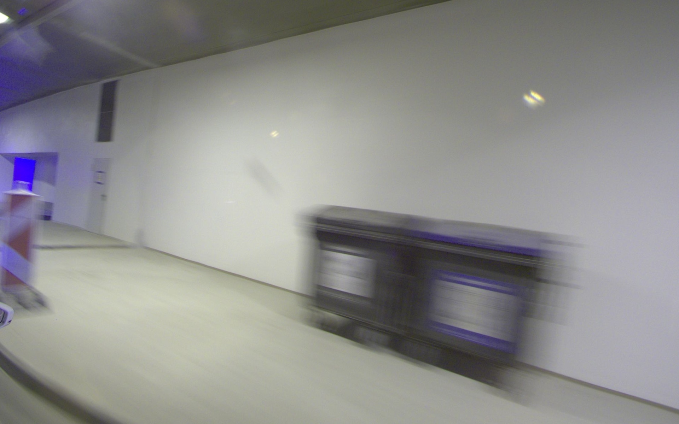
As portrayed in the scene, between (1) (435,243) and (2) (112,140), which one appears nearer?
(1) (435,243)

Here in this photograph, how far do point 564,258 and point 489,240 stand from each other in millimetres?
1198

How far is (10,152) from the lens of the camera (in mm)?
15568

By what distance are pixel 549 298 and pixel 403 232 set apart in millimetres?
1497

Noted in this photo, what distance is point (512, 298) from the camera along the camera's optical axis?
304 cm

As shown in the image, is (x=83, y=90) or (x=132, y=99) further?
(x=83, y=90)

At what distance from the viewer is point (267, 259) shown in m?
6.15

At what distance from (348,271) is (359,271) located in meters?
0.14

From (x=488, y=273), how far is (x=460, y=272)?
0.25 meters

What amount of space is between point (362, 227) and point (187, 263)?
4.98 m

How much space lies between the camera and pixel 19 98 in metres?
13.6

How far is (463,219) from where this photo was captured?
14.4 ft

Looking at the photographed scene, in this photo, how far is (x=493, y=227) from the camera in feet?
11.6

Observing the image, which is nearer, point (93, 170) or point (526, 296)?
point (526, 296)

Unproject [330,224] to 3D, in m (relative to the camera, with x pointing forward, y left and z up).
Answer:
(3.93, 0.12, -0.04)

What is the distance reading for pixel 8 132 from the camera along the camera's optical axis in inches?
630

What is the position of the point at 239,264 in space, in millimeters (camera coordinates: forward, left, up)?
(6523, 1889, -779)

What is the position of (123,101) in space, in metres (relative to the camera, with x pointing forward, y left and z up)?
(9.32, 5.80, 3.08)

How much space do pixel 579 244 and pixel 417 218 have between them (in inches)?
72.2

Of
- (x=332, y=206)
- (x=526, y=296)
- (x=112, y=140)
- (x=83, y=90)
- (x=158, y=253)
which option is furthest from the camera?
(x=83, y=90)

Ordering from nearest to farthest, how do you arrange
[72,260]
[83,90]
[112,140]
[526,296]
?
[526,296] < [72,260] < [112,140] < [83,90]

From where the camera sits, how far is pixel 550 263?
291 cm

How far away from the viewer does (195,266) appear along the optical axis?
7.08 m
